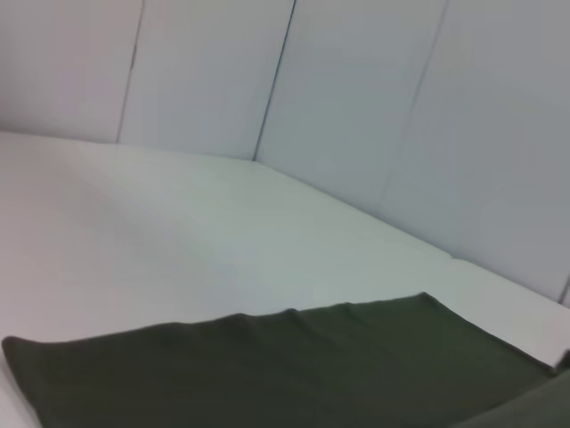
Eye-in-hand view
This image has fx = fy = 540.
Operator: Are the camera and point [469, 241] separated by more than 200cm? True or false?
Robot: false
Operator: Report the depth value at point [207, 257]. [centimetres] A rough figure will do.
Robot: Close to 64cm.
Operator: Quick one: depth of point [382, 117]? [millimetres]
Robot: Point [382, 117] sits about 1115mm away.
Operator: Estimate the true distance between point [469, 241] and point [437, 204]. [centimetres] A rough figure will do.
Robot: Around 9cm.
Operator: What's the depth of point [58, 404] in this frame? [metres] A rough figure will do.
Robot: 0.33m from the camera.
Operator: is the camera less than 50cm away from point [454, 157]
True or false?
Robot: false
